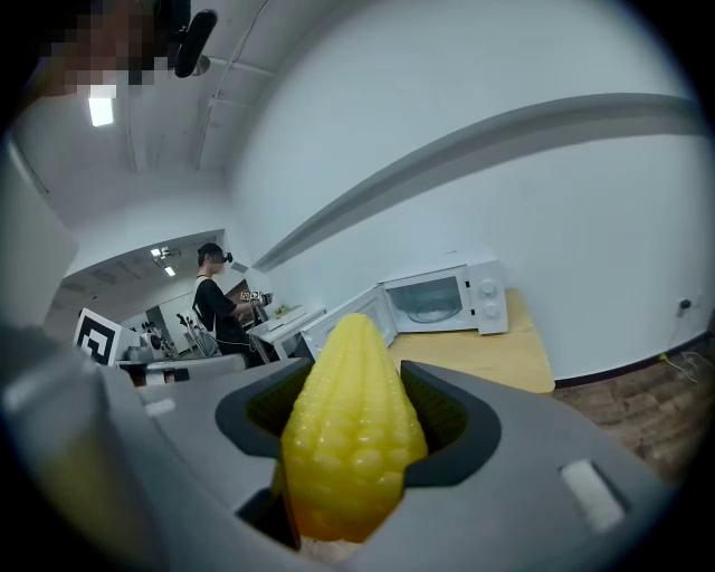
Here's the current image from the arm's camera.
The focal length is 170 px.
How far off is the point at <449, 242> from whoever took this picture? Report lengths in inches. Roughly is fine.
31
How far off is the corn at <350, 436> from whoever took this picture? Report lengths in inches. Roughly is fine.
2
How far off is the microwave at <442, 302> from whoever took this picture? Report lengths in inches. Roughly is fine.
30
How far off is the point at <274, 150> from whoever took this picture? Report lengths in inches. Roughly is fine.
46
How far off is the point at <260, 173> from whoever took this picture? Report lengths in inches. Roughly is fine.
54
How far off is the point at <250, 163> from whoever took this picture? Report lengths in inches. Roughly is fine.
57
